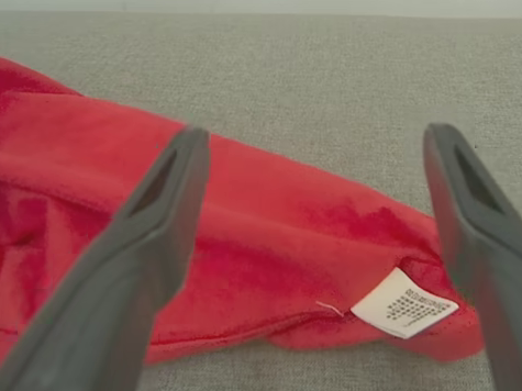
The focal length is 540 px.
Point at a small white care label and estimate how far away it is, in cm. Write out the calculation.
Location: (400, 308)
Edges: (389, 333), (418, 285)
Size in pixels = √((418 - 389)² + (333 - 285)²) = 56 px
Actual size ≈ 2.1 cm
Depth = focal length × actual size / size in pixels = 540 × 2.1 / 56 = 20.2 cm
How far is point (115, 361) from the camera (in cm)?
6.6
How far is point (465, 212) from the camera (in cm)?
8.7
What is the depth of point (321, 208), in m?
0.227
